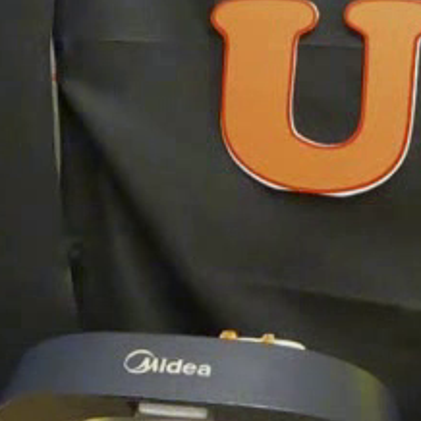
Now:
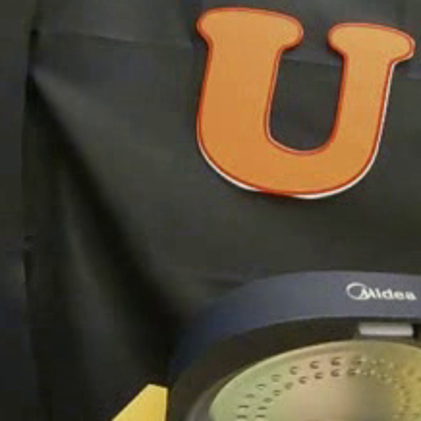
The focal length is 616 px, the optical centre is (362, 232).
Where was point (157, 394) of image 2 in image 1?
hidden
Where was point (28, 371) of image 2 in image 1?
hidden
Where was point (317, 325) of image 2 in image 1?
[87, 399]
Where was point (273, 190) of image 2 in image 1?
[303, 188]
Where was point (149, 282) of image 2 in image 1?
[191, 288]
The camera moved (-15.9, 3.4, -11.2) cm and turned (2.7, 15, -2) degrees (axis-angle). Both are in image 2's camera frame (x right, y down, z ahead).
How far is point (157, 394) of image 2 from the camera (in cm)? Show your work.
Match in image 1: hidden, so can't triangulate
Depth by eye ≈ 80.0 cm
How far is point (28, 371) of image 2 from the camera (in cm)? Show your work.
Match in image 1: hidden, so can't triangulate
Depth by eye ≈ 91.0 cm
